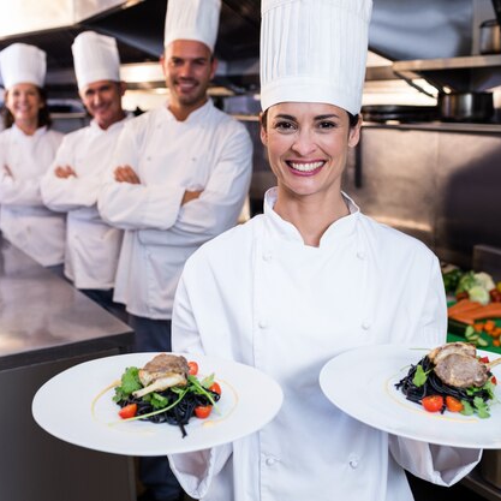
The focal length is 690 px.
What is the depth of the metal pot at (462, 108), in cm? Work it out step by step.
Edge pixels: (439, 106), (493, 106)
Real size ≈ 20.6 cm
Apparent size = 493 - 439 = 54 px
Distance = focal length · real size / apparent size = 690 · 20.6 / 54 = 263.2 cm
